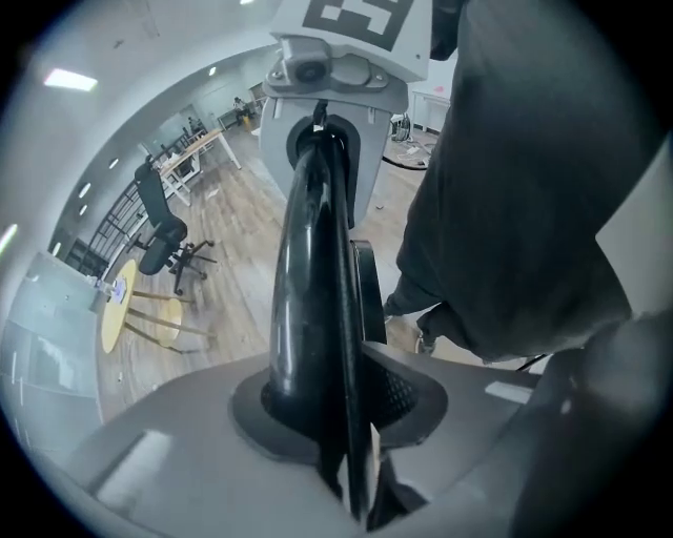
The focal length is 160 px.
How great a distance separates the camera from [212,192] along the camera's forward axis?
200.7 centimetres

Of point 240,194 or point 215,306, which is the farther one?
point 240,194

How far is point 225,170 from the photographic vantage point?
7.625ft

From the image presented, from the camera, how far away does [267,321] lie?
99.8cm

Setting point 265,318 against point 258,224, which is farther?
point 258,224

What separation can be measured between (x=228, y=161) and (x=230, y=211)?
1977mm

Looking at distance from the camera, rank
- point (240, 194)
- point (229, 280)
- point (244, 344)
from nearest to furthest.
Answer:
1. point (244, 344)
2. point (229, 280)
3. point (240, 194)

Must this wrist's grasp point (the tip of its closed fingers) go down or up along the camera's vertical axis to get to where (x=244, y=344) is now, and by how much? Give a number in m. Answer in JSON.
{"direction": "down", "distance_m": 0.493}

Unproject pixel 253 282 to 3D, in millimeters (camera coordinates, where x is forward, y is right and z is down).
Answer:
(1151, -626, 131)

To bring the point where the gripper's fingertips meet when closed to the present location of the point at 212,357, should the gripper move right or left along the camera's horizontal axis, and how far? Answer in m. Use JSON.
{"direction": "left", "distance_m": 0.918}

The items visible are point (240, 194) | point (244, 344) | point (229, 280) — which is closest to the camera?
point (244, 344)

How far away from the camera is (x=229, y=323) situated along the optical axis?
1.026m

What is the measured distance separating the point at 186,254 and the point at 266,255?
908mm

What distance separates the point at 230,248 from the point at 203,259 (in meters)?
0.334

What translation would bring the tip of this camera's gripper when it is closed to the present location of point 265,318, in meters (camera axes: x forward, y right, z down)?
(0.896, -0.480, 0.315)

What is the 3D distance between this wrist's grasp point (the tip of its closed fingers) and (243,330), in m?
1.168

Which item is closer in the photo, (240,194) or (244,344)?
(244,344)

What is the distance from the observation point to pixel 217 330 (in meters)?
1.011

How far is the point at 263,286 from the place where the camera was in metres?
1.121

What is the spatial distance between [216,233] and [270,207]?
27.75 inches

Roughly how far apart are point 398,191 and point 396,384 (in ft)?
5.308

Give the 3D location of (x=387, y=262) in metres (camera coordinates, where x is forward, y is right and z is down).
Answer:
(1.066, 0.366, -0.022)

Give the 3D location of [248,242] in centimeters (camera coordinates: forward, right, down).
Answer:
(135.5, -79.3, -21.4)

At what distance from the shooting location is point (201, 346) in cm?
96.5

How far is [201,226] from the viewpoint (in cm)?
164.9

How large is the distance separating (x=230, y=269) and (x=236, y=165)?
90.81 inches

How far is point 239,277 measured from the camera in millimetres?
1192
